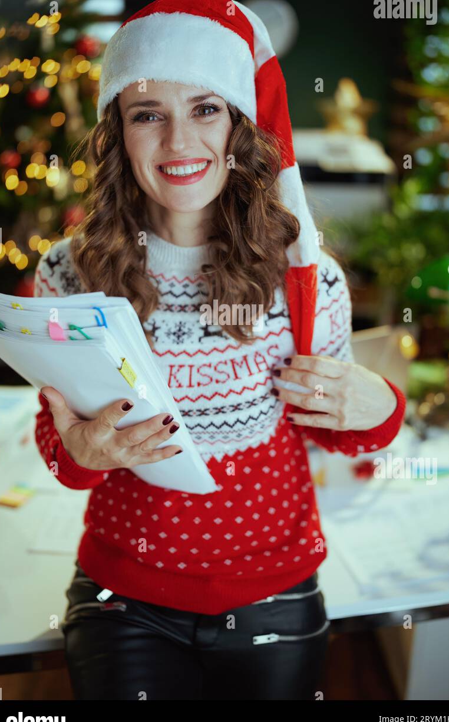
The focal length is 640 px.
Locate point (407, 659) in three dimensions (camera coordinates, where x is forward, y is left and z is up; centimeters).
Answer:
(150, -42, -69)

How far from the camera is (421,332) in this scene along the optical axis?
244 cm

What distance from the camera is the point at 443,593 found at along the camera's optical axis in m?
1.24

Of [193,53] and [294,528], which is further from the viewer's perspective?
[294,528]

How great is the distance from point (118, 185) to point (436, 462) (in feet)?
3.49

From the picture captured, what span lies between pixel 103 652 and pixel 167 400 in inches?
17.6

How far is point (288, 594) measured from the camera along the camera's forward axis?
44.7 inches

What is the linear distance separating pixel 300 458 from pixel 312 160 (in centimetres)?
278

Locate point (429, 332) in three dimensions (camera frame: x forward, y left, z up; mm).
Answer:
(2421, -772, 106)

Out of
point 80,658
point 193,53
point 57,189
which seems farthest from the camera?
point 57,189

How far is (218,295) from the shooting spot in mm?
1080

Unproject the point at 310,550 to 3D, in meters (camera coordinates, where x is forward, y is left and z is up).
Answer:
(1.18, -0.16, -0.34)

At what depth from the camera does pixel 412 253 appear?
2751 mm

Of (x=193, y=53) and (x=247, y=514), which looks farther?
(x=247, y=514)

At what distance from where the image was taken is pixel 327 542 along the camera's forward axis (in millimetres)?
1393

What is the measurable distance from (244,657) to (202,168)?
794 mm

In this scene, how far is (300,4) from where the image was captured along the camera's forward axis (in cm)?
467

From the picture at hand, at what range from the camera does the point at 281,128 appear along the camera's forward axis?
38.8 inches

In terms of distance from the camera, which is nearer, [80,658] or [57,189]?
[80,658]

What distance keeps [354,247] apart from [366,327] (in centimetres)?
50

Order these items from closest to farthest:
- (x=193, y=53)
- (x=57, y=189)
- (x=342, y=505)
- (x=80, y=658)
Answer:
(x=193, y=53)
(x=80, y=658)
(x=342, y=505)
(x=57, y=189)

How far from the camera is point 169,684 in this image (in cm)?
106

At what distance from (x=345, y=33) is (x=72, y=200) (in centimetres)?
273
